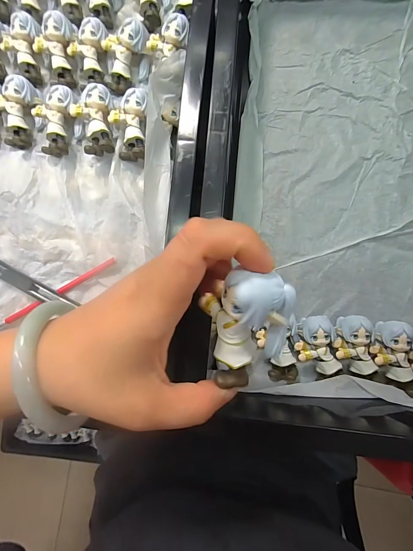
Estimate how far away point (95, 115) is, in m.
0.247
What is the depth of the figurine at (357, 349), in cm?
25.7
